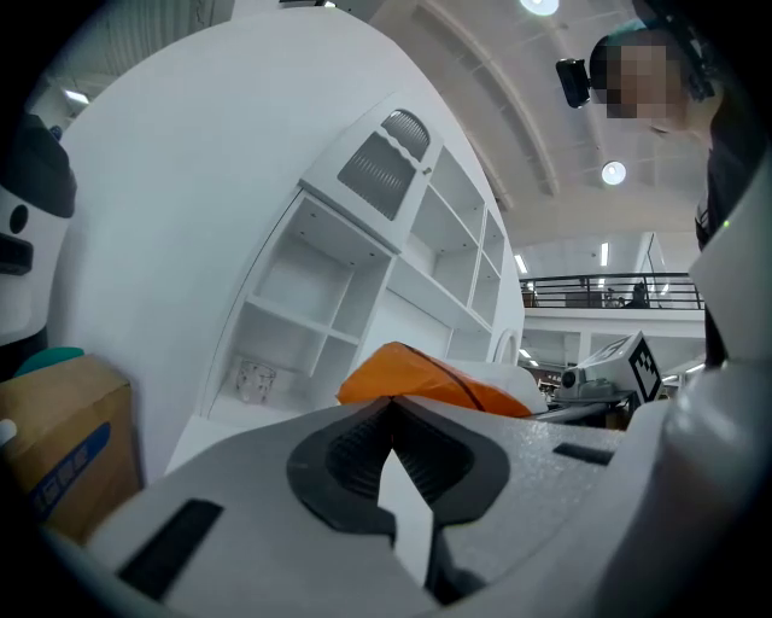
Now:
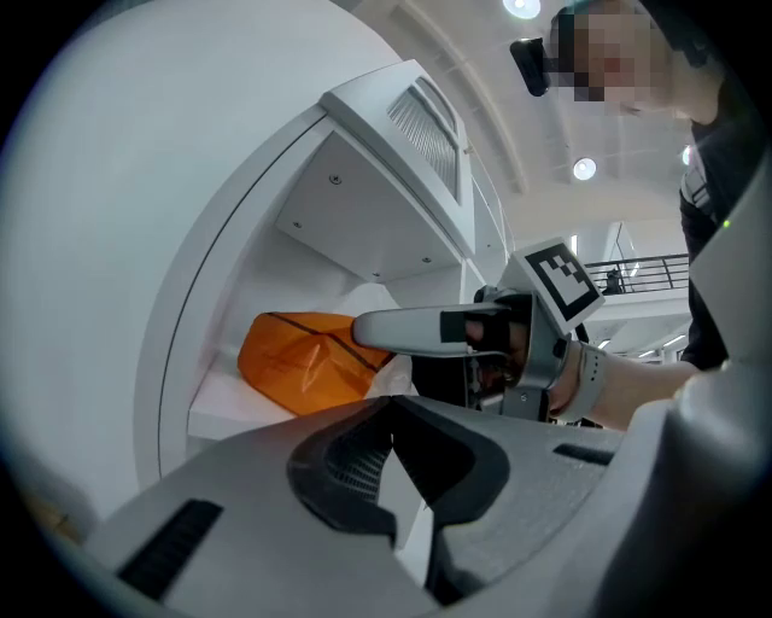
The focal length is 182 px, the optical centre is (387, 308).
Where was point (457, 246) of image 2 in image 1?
[388, 247]
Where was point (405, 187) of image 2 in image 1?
[346, 218]
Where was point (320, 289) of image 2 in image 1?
[318, 271]
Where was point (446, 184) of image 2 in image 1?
[383, 208]
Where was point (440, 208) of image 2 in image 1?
[370, 227]
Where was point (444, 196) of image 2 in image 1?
[375, 218]
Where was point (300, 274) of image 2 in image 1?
[307, 261]
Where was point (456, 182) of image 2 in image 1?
[399, 202]
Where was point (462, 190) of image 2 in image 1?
[402, 207]
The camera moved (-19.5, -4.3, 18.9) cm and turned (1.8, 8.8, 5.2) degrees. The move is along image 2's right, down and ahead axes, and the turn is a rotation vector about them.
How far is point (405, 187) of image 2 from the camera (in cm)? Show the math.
Match in image 1: (346, 218)
Lens distortion: too large to triangulate
Depth by eye ≈ 19.1 cm
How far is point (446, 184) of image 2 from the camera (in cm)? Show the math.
Match in image 1: (383, 208)
Lens distortion: too large to triangulate
Depth by eye ≈ 25.8 cm
